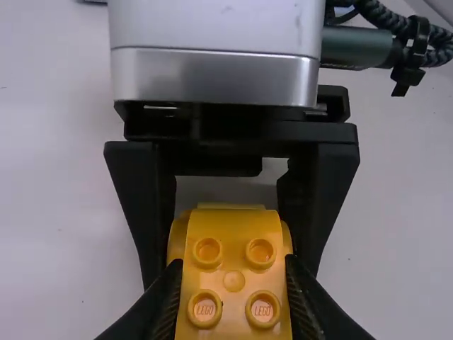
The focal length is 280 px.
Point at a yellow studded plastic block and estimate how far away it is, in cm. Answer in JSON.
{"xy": [233, 247], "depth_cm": 9.3}
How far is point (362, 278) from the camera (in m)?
0.148
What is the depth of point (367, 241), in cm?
16.3
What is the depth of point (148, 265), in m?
0.112
